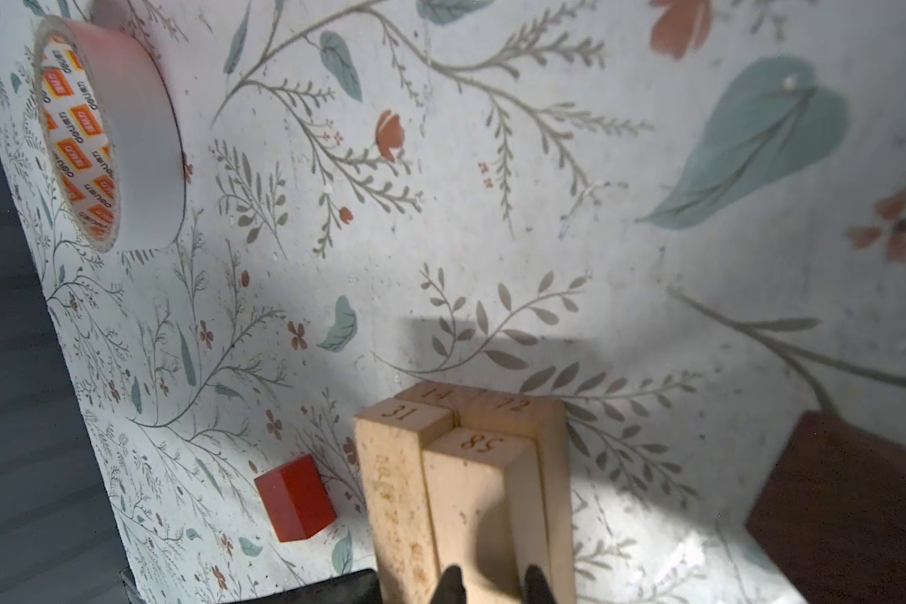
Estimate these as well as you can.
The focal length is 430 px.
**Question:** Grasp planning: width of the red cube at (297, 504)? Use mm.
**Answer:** 28 millimeters.

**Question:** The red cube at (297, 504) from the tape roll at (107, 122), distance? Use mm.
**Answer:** 161 millimeters.

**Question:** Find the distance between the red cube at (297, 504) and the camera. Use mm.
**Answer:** 179 millimeters.

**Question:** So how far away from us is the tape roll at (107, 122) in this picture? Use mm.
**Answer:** 167 millimeters.

